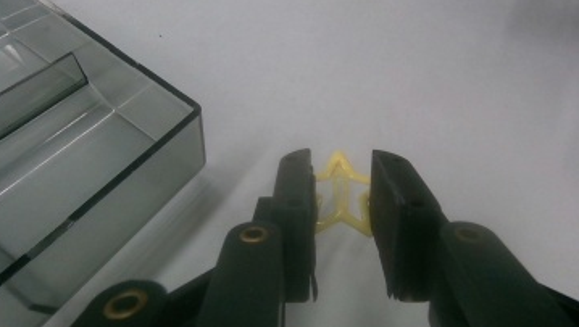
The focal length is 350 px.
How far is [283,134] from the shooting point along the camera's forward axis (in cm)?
15.4

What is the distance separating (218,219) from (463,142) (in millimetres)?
120

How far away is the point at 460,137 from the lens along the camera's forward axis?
167 millimetres

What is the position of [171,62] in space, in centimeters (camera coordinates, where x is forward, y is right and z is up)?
(16.4, -5.4, 4.7)

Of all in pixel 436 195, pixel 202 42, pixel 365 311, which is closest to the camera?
pixel 365 311

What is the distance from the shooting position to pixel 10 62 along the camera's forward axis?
0.493 feet

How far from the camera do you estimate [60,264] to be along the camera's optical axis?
0.09m

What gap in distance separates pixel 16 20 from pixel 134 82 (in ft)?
0.22

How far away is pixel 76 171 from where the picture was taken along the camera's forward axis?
0.434 feet

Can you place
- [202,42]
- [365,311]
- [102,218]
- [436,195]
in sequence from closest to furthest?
[102,218] < [365,311] < [436,195] < [202,42]

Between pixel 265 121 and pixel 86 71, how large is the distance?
0.231ft

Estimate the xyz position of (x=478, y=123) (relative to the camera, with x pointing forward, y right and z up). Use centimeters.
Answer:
(17.3, 9.7, 2.1)

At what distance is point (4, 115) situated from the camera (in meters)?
0.12

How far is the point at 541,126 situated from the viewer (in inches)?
7.06

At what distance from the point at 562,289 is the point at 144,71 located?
0.580 feet

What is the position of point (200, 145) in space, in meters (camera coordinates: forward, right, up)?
(0.115, -0.029, 0.006)

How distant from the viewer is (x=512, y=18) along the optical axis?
0.22 metres

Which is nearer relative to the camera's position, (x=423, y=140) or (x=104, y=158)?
(x=104, y=158)

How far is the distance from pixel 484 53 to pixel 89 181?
0.700 feet

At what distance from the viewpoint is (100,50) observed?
0.11 m

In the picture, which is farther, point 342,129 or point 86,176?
point 342,129

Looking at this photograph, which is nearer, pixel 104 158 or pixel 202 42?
pixel 104 158

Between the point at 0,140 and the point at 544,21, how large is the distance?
0.998 feet
